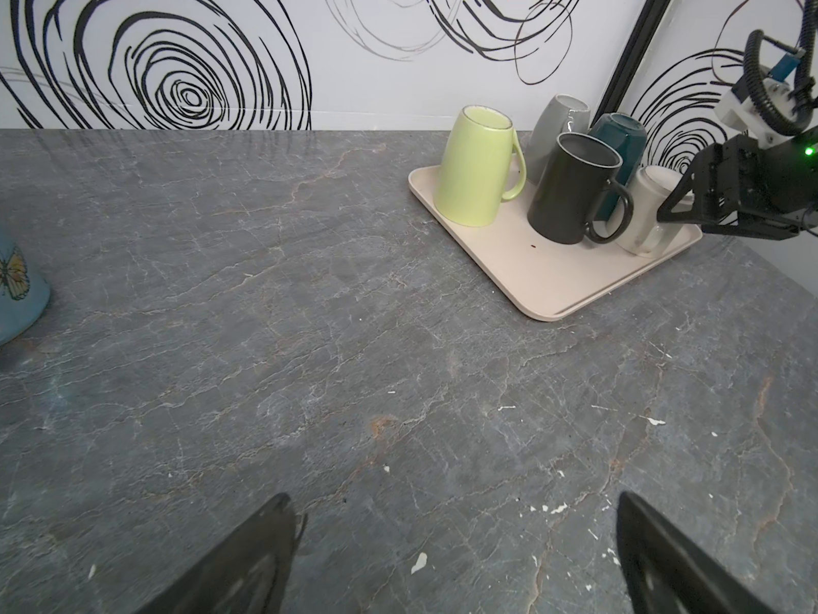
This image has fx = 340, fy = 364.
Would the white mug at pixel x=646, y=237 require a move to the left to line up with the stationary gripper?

yes

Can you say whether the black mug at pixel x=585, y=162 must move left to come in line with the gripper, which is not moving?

yes

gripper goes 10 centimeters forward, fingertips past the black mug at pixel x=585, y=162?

no

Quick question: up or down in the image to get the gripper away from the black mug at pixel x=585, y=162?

down

